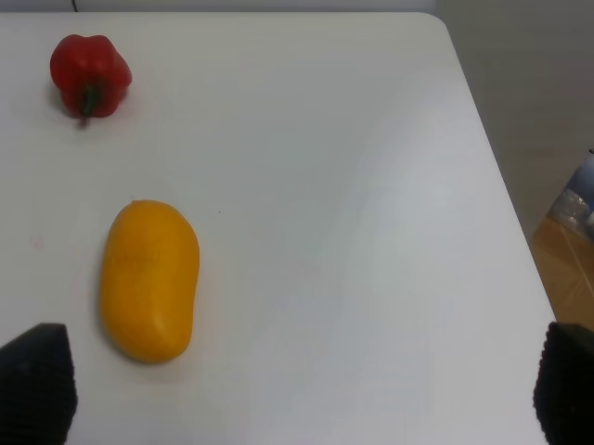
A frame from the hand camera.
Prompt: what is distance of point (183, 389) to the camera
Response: 37.3 centimetres

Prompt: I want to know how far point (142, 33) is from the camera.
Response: 62.0 centimetres

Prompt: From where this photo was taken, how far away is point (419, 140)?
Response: 52.4 centimetres

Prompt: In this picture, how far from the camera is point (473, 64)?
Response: 73.0 centimetres

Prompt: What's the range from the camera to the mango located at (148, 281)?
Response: 36.4 centimetres

